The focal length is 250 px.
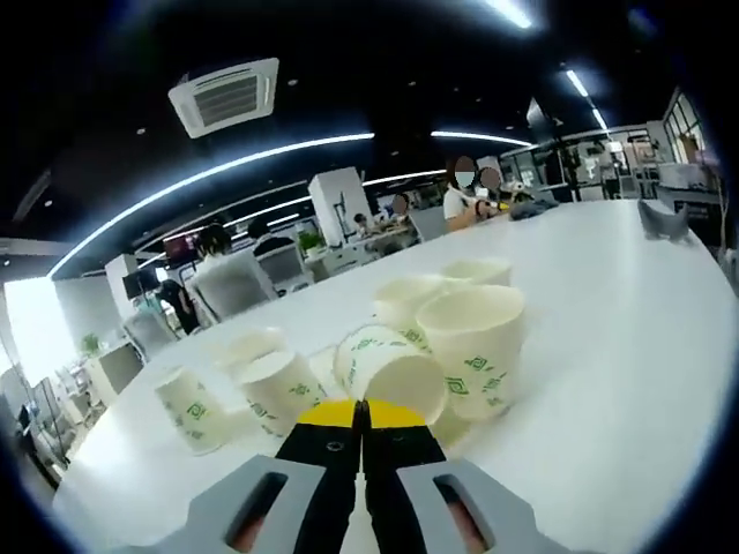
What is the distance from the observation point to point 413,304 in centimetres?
18.0

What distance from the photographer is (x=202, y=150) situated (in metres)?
2.286

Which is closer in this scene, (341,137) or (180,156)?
(180,156)

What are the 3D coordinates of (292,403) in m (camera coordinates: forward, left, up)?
(0.136, 0.047, -0.071)

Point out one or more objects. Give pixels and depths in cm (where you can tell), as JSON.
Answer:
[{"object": "table", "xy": [624, 346]}, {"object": "tipped cup", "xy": [387, 369], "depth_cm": 11.8}]

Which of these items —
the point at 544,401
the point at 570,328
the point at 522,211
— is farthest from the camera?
the point at 522,211

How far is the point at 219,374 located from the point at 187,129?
242.0 centimetres

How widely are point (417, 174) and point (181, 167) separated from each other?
13.764 ft

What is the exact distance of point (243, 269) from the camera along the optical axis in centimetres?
105.5

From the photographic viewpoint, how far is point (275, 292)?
120.0 centimetres

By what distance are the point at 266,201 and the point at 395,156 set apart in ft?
9.739

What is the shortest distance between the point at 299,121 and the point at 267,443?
3.466 m

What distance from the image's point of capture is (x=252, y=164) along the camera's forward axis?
3.300 metres

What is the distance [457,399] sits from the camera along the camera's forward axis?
142 millimetres

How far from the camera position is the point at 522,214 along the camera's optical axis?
0.963 meters

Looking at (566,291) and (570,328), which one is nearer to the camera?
(570,328)

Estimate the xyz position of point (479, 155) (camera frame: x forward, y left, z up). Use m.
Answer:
(4.213, -2.372, 2.835)

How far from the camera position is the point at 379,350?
132mm
